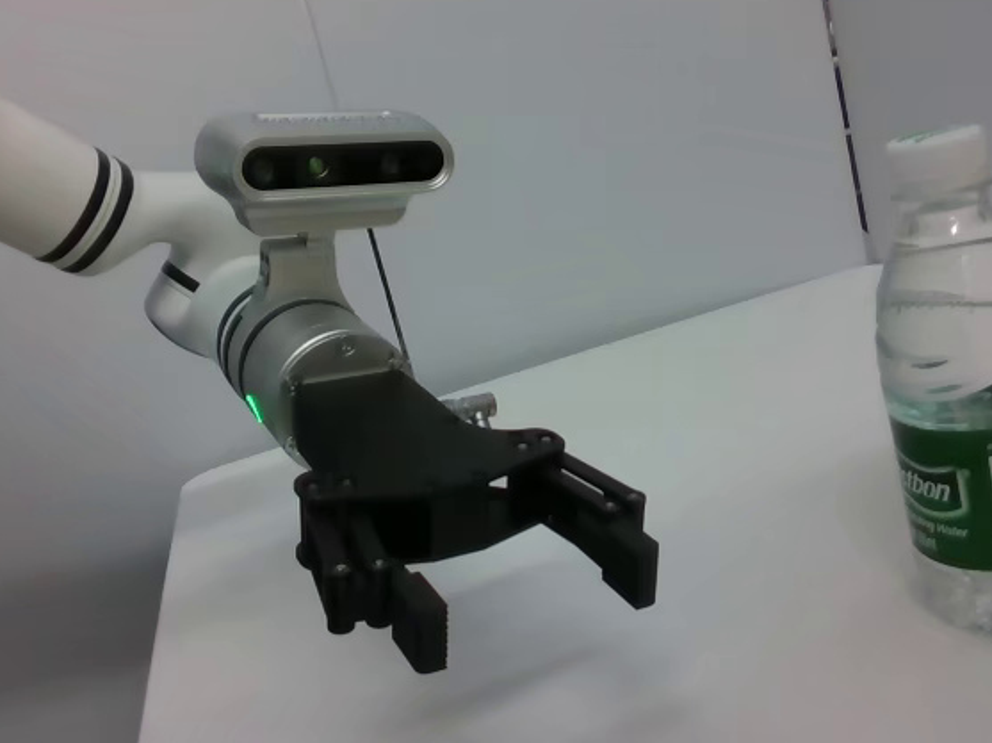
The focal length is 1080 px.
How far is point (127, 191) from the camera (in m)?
0.507
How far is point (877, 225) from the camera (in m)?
0.898
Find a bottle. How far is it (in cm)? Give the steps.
Position in the image: (978, 403)
Endpoints: (967, 127), (967, 629)
Size in pixels = 629 - 127 = 502 px
Actual size ≈ 17.7 cm
Distance from the camera = focal length · actual size / size in pixels = 1080 · 17.7 / 502 = 38.1 cm
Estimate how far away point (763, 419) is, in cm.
64.1
